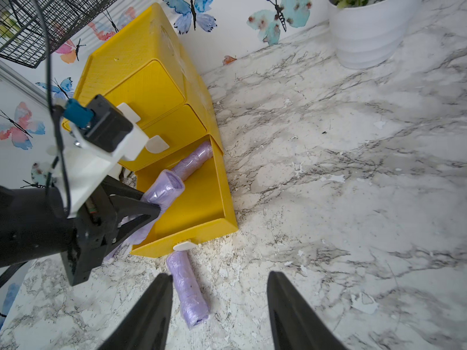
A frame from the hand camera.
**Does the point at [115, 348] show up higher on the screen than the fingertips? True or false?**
false

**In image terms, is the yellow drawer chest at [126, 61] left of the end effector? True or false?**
true

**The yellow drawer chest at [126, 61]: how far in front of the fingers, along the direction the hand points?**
282 mm

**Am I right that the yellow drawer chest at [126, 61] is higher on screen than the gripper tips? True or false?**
true

